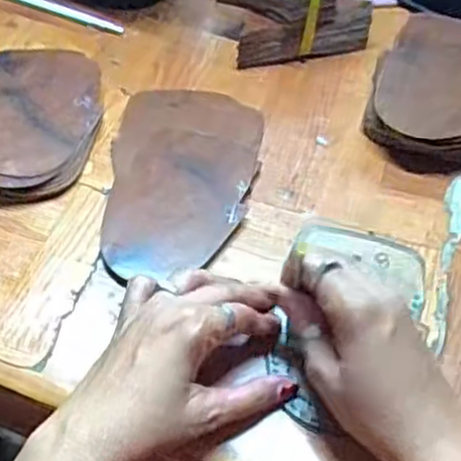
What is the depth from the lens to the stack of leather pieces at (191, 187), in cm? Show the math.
Edges: (161, 89), (163, 285)
Real size across the line of sight: about 14.7 cm
Apparent size = sqrt((163 - 161)^2 + (285 - 89)^2) = 196 px
Focal length: about 700 px
Distance from the camera = focal length * real size / apparent size = 700 * 14.7 / 196 = 52.5 cm
